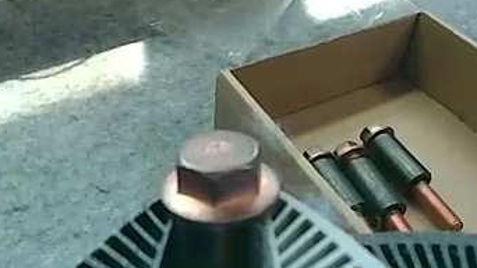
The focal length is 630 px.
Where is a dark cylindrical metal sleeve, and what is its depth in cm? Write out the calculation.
Position in the image: (395, 161)
Edges: (367, 128), (416, 183)
Apparent size = sqrt((416 - 367)**2 + (183 - 128)**2) = 74 px
Real size ~ 4.2 cm
Distance from the camera = focal length * real size / apparent size = 630 * 4.2 / 74 = 35.8 cm
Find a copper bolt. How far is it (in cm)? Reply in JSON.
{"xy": [219, 182], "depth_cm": 10.5}
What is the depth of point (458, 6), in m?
0.511
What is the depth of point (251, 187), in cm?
10.8
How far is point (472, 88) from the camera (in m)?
0.378
